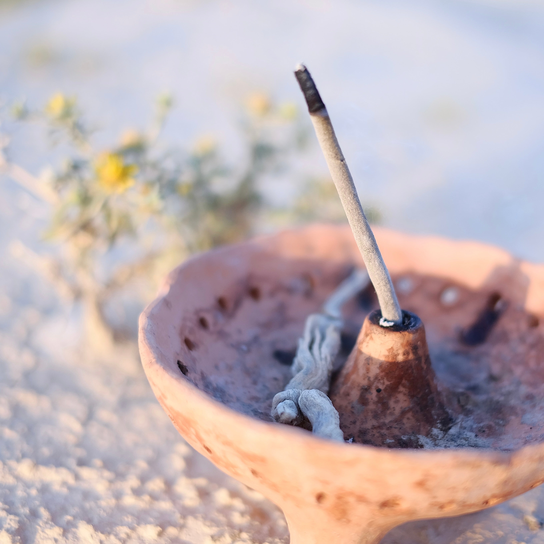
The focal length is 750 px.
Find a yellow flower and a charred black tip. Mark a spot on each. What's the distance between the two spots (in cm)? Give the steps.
Yellow flower: at (114, 173), depth: about 24.6 cm
Charred black tip: at (309, 89), depth: about 15.6 cm
Offset across the image: about 5.9 cm
Depth offset = 24.6 - 15.6 = 9.0 cm
Total distance = sqrt(offset across the image^2 + depth offset^2) = sqrt(5.9^2 + 9.0^2) = 10.8 cm
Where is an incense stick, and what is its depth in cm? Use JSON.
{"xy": [349, 199], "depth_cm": 16.7}
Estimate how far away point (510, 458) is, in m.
0.149
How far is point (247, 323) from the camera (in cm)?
21.3
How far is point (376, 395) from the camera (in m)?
0.182
